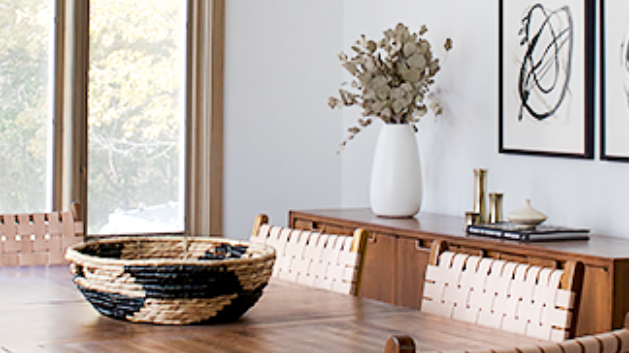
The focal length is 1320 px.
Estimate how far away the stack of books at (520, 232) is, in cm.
426.6
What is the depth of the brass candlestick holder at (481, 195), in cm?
460.4
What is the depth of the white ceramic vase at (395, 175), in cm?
512.1
